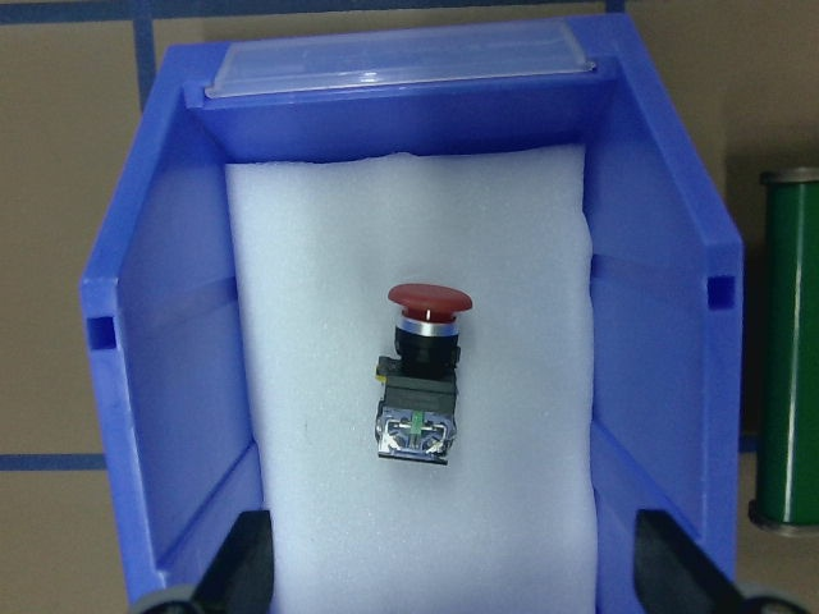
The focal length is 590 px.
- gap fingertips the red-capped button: 120 mm
